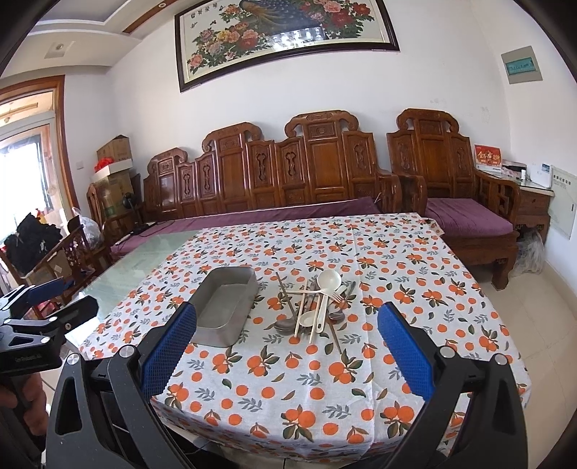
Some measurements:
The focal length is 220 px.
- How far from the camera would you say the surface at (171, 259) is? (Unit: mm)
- 783 mm.
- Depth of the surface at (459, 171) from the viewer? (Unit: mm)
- 1189 mm.
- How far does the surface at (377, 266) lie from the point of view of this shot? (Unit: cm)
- 54.1 cm.
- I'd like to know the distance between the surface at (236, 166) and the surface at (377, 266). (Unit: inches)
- 55.1 in.
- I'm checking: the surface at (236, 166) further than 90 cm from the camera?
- Yes.
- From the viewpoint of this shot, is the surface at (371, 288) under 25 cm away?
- No.
